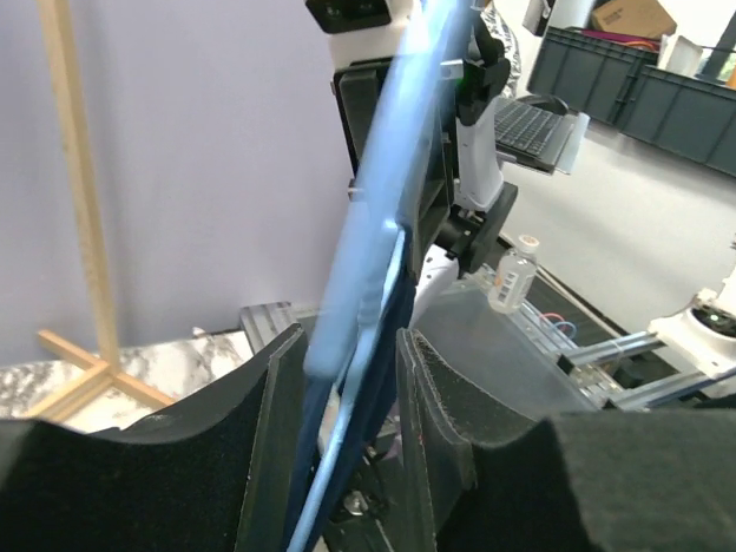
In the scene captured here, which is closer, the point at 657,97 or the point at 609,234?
the point at 657,97

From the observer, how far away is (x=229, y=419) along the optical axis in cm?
7.7

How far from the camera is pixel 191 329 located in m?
0.781

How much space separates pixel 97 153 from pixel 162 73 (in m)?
0.128

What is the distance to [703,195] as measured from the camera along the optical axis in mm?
1985

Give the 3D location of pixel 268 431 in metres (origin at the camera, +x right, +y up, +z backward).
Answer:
(-0.020, -0.032, -0.095)

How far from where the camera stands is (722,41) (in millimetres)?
1846

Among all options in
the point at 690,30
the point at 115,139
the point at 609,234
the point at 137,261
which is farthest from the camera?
the point at 609,234

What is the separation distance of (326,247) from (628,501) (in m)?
0.793

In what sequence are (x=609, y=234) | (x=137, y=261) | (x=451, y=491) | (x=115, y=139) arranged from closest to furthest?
(x=451, y=491), (x=115, y=139), (x=137, y=261), (x=609, y=234)

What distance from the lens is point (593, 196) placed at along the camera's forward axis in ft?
8.021

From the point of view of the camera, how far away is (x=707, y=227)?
1988mm

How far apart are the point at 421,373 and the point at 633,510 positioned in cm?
7.4

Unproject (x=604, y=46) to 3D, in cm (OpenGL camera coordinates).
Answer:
(113.3, 109.9, -218.5)

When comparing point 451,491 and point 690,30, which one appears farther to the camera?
point 690,30

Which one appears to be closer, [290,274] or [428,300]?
[428,300]

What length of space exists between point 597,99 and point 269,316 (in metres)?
2.159

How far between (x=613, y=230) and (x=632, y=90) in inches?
26.85

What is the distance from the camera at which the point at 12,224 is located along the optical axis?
0.577m

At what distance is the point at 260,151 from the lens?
2.181ft

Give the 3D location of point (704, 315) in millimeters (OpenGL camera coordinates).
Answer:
(657, -77, -880)

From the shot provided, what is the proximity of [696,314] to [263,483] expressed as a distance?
1.043 m

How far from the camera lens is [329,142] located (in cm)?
70.8
